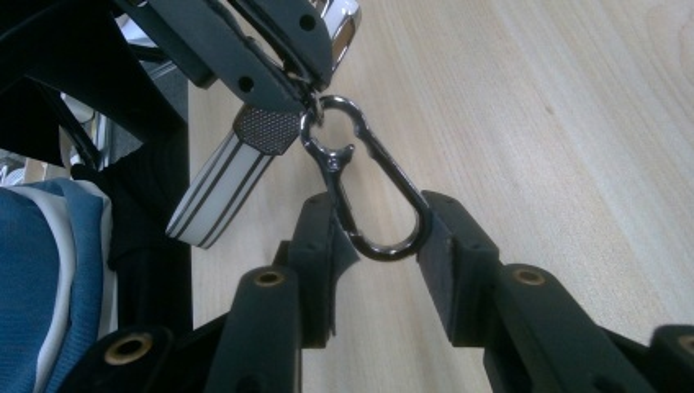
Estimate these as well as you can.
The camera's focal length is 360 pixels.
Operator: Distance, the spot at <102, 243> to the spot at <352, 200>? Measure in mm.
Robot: Around 188 millimetres, point to point.
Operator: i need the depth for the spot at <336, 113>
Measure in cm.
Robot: About 18.9 centimetres.
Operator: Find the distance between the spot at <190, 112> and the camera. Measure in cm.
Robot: That's 22.6 centimetres.
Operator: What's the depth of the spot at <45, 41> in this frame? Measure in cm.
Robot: I'd estimate 30.4 centimetres.
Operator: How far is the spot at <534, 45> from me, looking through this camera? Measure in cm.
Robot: Maybe 16.7 centimetres.
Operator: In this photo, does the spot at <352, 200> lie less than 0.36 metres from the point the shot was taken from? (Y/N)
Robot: Y
